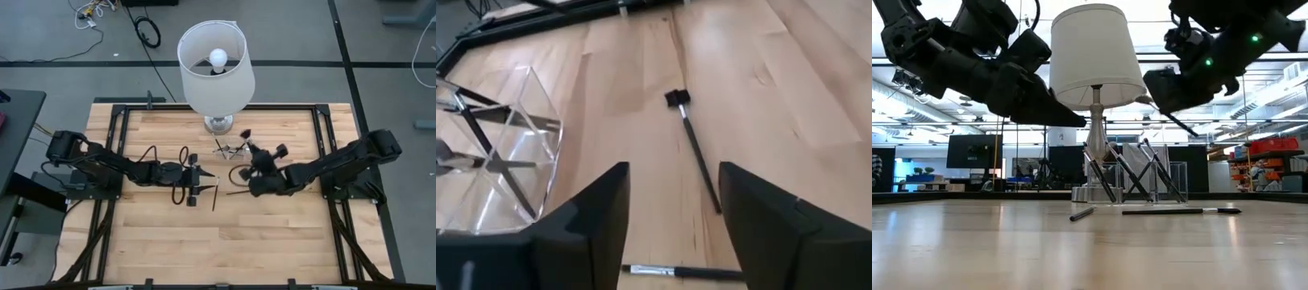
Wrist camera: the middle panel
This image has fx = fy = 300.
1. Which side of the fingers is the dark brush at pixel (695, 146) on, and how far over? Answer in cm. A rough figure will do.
Right by 3 centimeters
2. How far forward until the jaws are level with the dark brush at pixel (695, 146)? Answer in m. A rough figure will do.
0.15 meters
